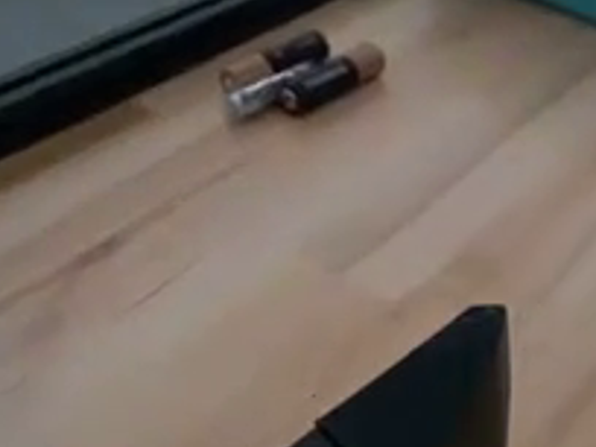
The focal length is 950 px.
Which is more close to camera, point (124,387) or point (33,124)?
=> Point (124,387).
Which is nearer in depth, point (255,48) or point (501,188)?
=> Point (501,188).
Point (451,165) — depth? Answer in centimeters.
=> 36.0cm.
